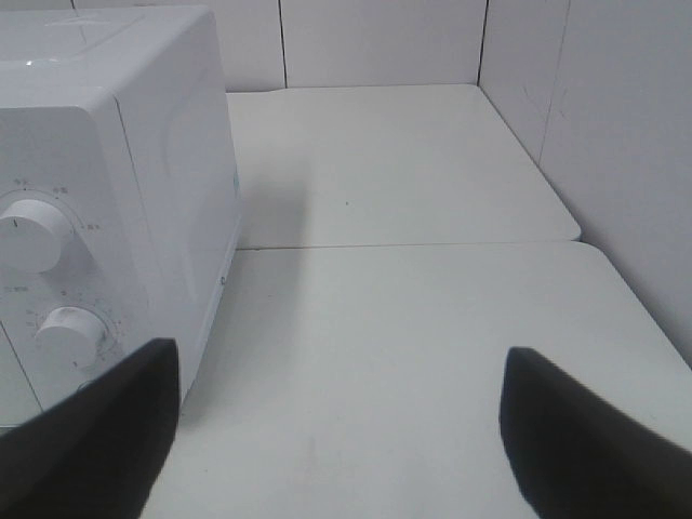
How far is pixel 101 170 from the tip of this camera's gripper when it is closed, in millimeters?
221

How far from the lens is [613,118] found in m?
0.575

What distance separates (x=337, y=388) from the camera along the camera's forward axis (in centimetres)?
43.2

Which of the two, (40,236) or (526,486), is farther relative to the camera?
(40,236)

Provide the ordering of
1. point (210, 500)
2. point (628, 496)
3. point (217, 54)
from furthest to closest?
point (217, 54) → point (210, 500) → point (628, 496)

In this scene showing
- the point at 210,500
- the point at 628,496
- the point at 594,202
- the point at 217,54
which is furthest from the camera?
the point at 594,202

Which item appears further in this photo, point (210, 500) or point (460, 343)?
point (460, 343)

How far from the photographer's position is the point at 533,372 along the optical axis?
0.354ft

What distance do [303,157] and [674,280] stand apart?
1.656 ft

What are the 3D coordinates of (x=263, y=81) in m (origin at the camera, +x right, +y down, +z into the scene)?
(-0.162, -0.306, 1.051)

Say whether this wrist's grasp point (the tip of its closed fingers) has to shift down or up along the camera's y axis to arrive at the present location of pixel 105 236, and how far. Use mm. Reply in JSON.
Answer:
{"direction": "up", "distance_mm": 33}

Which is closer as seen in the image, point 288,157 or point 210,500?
point 210,500

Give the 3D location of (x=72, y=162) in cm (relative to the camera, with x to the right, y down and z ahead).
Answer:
(-14.2, -4.0, 28.2)

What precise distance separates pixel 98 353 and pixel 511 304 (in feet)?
1.171

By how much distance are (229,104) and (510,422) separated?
0.975 m

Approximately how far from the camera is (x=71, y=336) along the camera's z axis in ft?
1.058

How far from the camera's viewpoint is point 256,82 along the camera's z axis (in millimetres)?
1047

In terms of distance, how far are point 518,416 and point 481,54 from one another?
3.334 ft

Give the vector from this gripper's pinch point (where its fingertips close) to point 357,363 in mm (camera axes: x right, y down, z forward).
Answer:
(9, 73, 334)

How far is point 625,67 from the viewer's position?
551 millimetres

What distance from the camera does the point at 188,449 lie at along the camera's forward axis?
1.280 feet

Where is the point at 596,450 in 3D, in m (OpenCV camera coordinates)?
(0.040, 0.034, 0.087)

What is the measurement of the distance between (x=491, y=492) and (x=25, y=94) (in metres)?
0.361

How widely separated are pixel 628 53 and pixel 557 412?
55.0 centimetres

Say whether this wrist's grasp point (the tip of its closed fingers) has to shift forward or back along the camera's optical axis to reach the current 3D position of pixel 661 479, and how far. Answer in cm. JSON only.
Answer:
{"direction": "back", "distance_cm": 4.7}

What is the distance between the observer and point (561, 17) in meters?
0.684

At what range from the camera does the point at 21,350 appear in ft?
1.146
